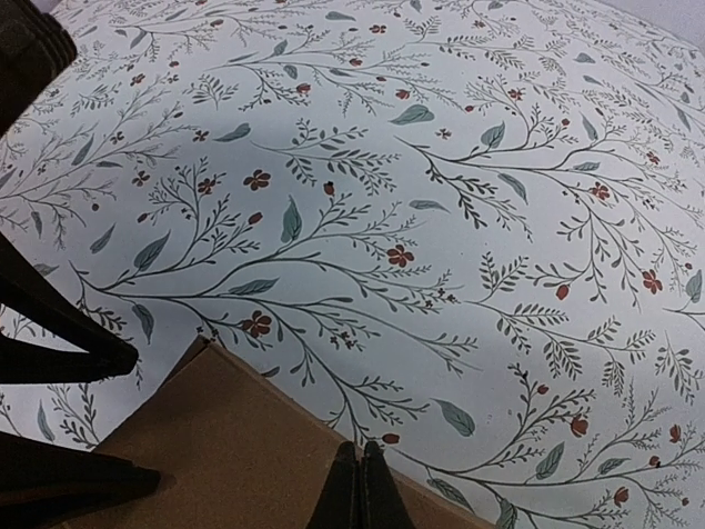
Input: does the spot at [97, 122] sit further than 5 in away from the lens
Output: Yes.
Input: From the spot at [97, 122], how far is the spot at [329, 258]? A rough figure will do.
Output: Around 26 cm.
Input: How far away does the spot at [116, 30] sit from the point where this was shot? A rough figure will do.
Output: Around 35 cm.
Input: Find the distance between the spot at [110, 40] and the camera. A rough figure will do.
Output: Around 34 cm.
